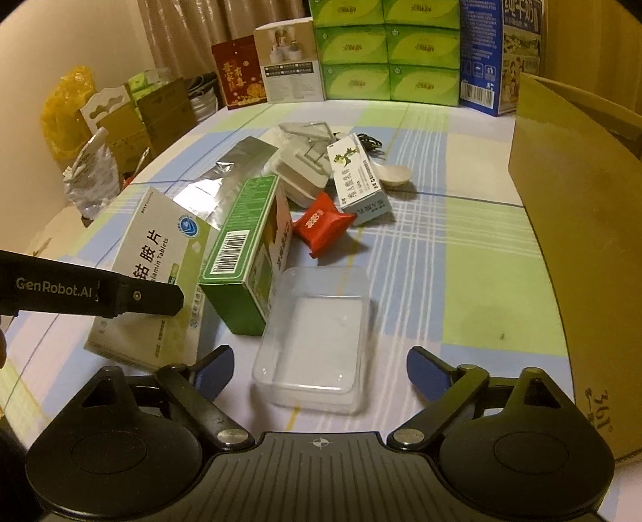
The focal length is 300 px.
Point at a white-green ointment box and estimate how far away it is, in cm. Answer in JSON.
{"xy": [361, 181], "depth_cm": 25.8}
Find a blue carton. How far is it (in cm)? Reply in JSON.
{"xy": [482, 60], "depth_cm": 37.1}
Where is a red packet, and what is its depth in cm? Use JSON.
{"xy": [321, 225], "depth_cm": 23.4}
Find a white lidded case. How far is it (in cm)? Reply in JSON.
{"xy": [301, 173], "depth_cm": 27.4}
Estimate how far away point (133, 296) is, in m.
0.128
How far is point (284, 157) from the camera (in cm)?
27.4
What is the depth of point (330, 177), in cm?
29.8
